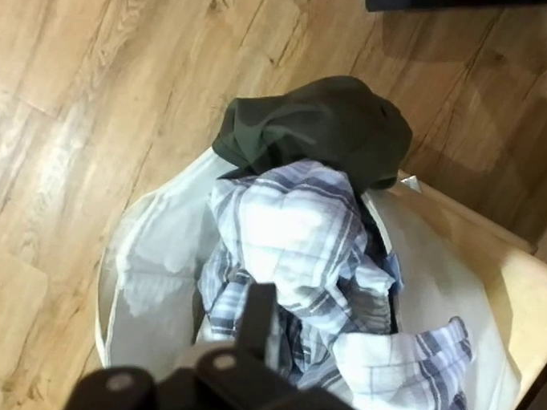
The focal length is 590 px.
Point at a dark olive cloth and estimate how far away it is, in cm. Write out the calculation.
Location: (335, 123)
Opposite edges: (226, 111), (410, 144)
Size in the image = √((410 − 226)² + (144 − 111)²) = 187 px
Physical size ≈ 15.5 cm
Distance from the camera = focal length × physical size ÷ size in the image = 590 × 15.5 ÷ 187 = 48.9 cm
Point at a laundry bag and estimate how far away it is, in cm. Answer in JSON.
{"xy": [158, 262], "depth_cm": 52.6}
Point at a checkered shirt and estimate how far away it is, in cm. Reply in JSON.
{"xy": [299, 234], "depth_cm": 40.3}
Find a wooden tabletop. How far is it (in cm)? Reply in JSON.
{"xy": [538, 295], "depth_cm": 74.0}
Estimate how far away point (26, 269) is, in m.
1.336
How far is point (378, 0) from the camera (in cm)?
106.1
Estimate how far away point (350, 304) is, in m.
0.429
